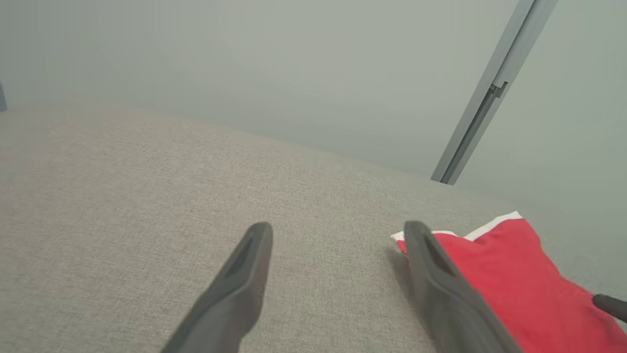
Is pixel (x=265, y=149) set back farther from the camera than pixel (x=138, y=39)?
no
distance camera pixel (x=117, y=82)
[mm]
660 mm or so.
how much behind pixel (x=563, y=280) is pixel (x=70, y=15)
[mm]
It's 334 mm deeper.
For the log: distance between pixel (x=563, y=280) and pixel (x=82, y=48), in mm?
Around 792 mm.
Distance of pixel (x=117, y=82) relative to pixel (x=138, y=39), in mm?
98 mm
